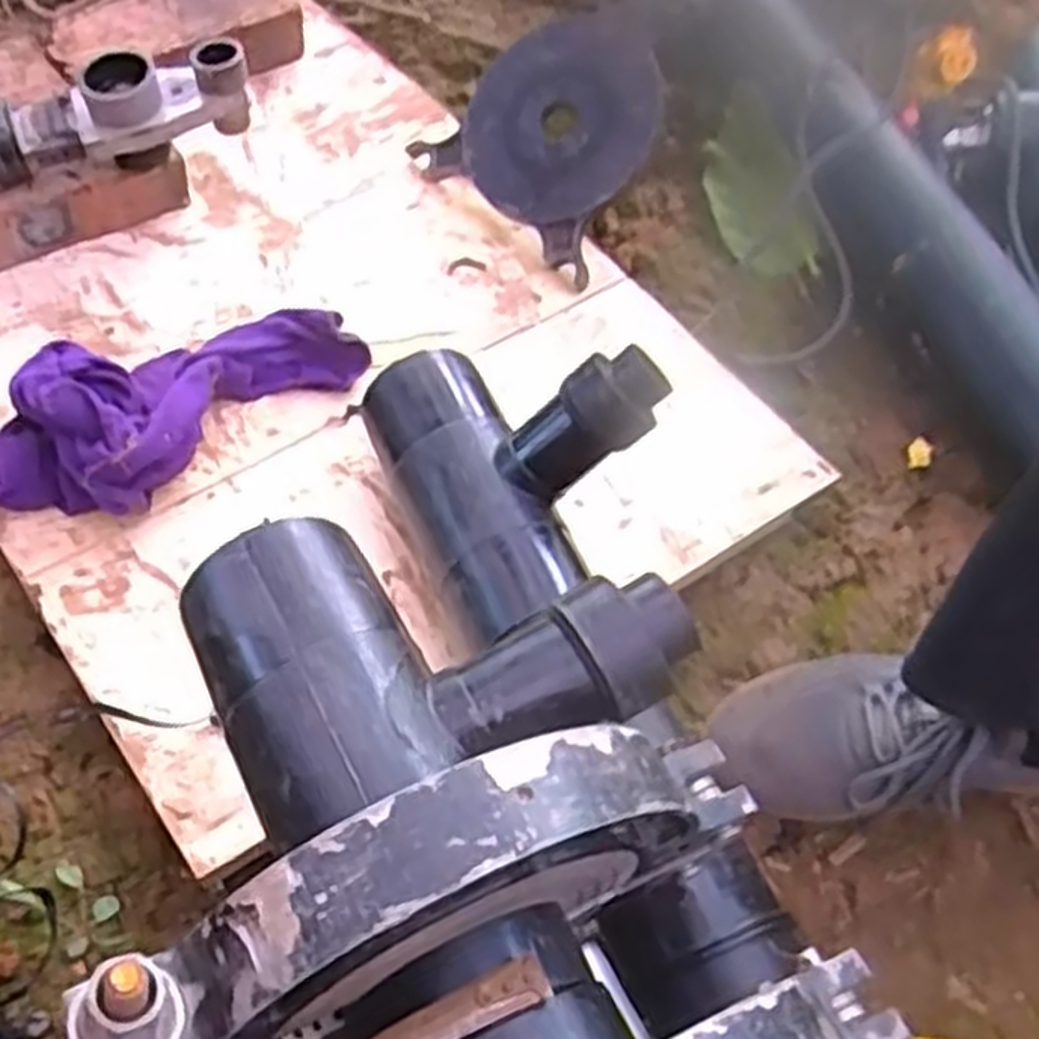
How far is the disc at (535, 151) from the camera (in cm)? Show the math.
Edge pixels: (635, 28), (500, 213)
Physical size ≈ 19.1 cm
Apparent size = sqrt((635 - 500)^2 + (213 - 28)^2) = 229 px
Focal length ≈ 1070 px
Depth = focal length * physical size / apparent size = 1070 * 19.1 / 229 = 89.2 cm
